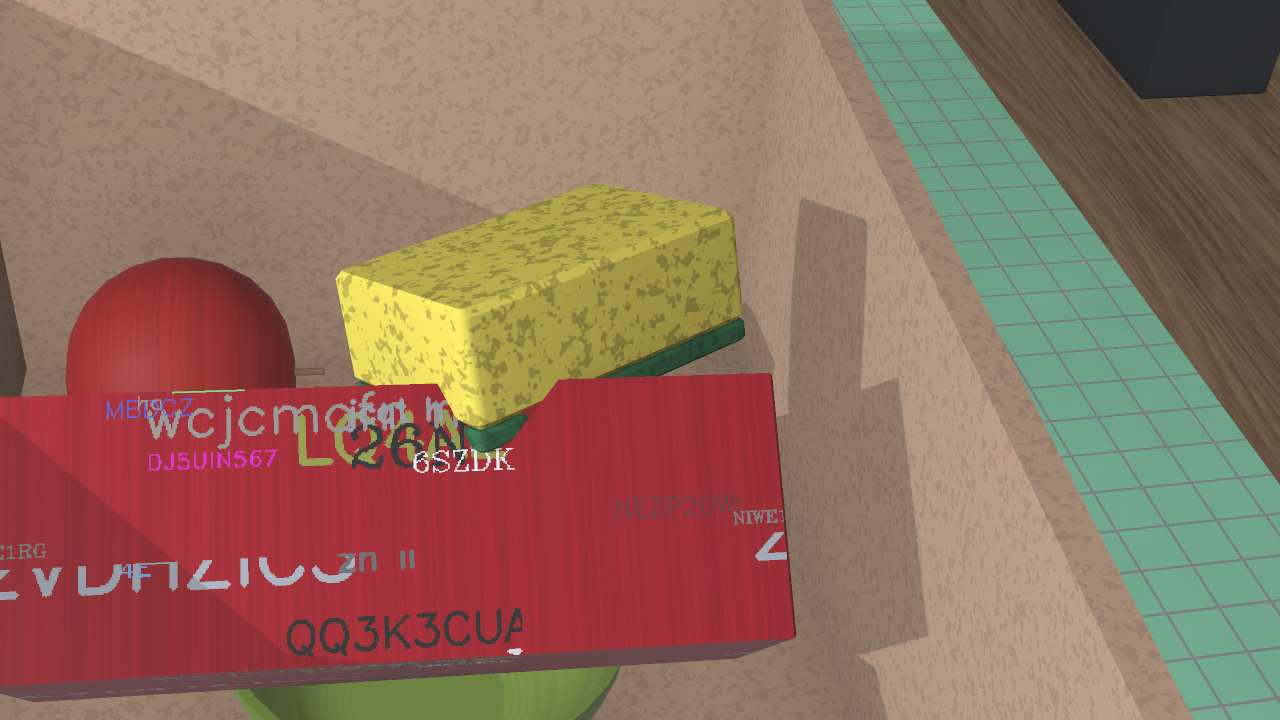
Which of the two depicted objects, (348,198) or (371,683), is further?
(348,198)

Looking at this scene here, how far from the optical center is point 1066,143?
201.4cm

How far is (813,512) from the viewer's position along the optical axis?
0.564 metres

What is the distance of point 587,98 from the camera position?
1.948ft

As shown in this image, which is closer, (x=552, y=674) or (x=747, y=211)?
(x=552, y=674)

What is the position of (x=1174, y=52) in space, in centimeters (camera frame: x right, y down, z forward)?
(67.6, -38.9, 207.5)

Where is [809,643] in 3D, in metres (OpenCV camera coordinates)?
(0.057, 0.096, 0.555)

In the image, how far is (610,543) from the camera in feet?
1.368

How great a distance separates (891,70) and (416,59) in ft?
1.227

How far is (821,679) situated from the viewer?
1.783ft

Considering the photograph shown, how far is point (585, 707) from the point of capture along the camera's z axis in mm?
464

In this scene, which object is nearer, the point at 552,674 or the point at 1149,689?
the point at 1149,689

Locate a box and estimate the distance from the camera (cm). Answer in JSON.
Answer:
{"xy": [384, 535], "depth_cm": 40.8}

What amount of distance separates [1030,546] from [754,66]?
268mm

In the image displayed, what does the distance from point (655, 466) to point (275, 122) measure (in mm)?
234

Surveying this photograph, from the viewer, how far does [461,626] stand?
0.406 meters

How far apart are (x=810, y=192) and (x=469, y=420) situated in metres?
0.186

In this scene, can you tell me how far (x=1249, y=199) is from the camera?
1.946m
